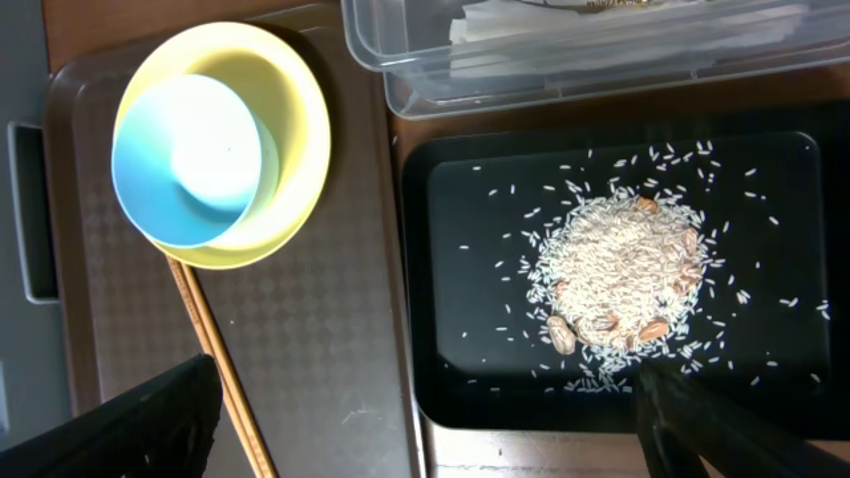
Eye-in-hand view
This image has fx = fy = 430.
[request] what's the in-plane offset to the black tray @ <786, 141> from the tool tip's line
Measure in cm.
[reply] right by 22.8 cm; up by 1.5 cm
[request] To center the gripper on the chopstick @ <207, 333>, go left or right?
[reply] left
[request] tcp to the chopstick @ <207, 333> along the approach axis, how far
Measure in cm.
[reply] 21.1 cm
[request] What is the forward (approach-axis) distance from the jaw tips to the black tray @ <786, 141>? Measure in cm.
[reply] 19.8 cm
